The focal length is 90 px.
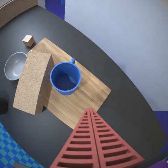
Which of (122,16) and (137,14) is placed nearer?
(137,14)

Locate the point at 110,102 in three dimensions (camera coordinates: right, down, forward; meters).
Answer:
(0.107, 0.075, 0.329)

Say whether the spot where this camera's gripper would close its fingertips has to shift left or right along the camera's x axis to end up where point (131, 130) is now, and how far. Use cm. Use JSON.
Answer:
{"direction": "right", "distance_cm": 21.6}

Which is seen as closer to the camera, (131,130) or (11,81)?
(11,81)

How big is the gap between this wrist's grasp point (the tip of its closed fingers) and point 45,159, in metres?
0.331

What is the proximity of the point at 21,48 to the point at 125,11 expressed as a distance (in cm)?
61.0

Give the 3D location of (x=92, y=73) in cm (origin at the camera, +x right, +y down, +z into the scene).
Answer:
(3.1, -4.3, 33.9)

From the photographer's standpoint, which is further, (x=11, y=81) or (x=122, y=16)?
(x=122, y=16)

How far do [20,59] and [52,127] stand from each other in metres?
0.300

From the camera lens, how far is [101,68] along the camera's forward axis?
13.85 inches

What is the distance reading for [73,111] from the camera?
29.4 centimetres

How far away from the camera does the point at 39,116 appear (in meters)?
0.270

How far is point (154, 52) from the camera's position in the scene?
0.407m

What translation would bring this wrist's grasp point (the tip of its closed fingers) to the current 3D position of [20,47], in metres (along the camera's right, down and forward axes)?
(-0.304, -0.210, 0.182)

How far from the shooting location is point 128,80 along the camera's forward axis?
0.367 metres

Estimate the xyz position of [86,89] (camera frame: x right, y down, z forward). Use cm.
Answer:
(0.9, 2.2, 31.9)

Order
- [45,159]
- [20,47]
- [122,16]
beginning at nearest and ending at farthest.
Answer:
[45,159] → [20,47] → [122,16]

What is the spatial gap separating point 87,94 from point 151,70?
561 millimetres

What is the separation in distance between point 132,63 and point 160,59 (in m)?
0.253

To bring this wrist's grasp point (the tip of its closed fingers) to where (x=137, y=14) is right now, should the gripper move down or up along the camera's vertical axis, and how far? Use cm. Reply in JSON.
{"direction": "up", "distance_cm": 44.0}

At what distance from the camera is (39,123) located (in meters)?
0.263

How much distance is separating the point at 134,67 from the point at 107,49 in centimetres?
29.5

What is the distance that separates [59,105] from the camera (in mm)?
289

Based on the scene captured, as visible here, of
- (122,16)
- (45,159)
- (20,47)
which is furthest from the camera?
(122,16)

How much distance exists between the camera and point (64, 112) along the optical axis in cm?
28.7

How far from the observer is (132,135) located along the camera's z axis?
31.6 cm

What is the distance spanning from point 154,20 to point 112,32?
1.087 ft
